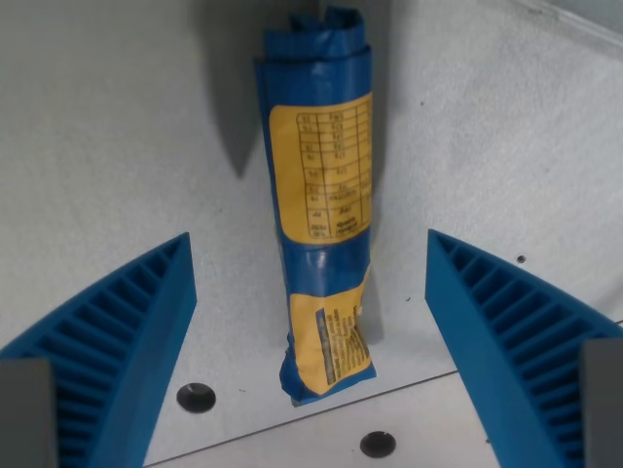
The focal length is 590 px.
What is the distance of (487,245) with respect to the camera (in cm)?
24.8

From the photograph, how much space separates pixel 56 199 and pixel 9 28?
0.063 metres

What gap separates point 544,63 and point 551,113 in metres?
0.019

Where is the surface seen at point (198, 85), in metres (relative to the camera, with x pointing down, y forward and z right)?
(-0.055, 0.212, -0.042)

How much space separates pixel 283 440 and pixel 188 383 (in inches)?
2.29

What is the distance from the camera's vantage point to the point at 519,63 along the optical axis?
0.212 metres

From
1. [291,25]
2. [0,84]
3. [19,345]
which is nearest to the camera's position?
[19,345]

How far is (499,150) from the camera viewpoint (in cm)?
22.8

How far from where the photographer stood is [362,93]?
0.186 meters

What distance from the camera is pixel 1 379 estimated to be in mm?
90

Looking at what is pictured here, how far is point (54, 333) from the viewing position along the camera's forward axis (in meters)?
0.103

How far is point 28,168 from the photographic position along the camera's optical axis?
0.735 ft

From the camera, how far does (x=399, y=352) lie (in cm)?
27.3

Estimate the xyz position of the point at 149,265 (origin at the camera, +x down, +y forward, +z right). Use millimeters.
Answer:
(6, 133, -37)

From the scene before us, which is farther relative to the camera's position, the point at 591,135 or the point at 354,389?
the point at 354,389

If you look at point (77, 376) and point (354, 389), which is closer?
point (77, 376)

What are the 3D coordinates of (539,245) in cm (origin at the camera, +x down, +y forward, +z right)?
(0.2, 24.9, 9.5)

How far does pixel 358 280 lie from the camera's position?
0.219 metres

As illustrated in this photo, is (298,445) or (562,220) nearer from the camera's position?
(562,220)

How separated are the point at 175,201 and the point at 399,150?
0.090m

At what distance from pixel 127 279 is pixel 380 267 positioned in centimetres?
14.5

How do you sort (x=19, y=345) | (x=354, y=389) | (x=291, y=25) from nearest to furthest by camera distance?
(x=19, y=345)
(x=291, y=25)
(x=354, y=389)

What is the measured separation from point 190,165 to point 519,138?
0.414 feet
